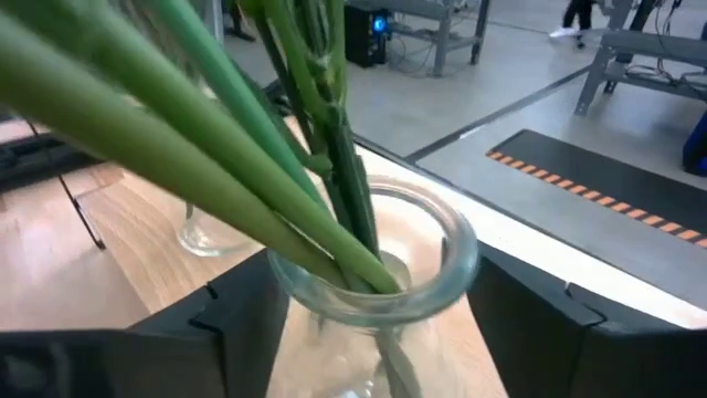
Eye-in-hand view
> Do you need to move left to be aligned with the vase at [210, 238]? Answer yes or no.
yes
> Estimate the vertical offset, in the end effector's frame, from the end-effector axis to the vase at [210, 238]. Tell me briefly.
The gripper should go 48 millimeters down.
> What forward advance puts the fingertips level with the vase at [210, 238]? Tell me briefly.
About 105 millimeters along the axis.
